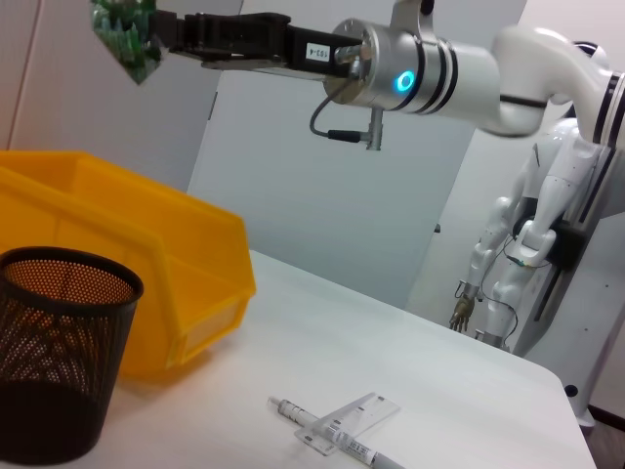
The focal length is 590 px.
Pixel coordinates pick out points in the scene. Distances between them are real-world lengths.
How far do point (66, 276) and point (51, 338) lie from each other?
0.075 m

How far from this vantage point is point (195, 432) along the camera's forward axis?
42.3 centimetres

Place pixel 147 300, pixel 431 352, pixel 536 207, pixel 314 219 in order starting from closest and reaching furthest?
pixel 147 300 → pixel 431 352 → pixel 314 219 → pixel 536 207

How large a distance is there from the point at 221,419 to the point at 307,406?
8.7 centimetres

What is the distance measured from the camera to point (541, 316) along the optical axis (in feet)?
6.685

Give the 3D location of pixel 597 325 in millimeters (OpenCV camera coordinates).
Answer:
(977, 300, 2017)

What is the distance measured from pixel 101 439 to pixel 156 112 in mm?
477

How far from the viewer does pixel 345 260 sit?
3.163 ft

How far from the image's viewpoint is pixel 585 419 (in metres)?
2.226

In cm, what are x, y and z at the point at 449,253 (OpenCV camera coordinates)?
(65.5, 7.7, 272.1)

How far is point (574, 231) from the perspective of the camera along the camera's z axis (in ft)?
6.444

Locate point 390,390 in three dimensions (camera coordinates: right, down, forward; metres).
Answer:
(0.083, 0.151, 0.588)

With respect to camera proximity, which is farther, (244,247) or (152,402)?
(244,247)

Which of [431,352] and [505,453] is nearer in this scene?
[505,453]

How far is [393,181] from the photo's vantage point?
93.5 centimetres

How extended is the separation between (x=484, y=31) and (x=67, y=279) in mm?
729

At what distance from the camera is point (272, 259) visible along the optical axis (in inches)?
34.59

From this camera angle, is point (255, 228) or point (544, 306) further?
point (544, 306)

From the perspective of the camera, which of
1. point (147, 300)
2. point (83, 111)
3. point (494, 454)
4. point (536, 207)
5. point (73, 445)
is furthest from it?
point (536, 207)

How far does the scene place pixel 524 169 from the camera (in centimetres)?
214.7

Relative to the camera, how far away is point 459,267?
271.4 centimetres

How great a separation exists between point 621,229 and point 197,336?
186.2cm

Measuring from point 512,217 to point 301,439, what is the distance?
6.572ft
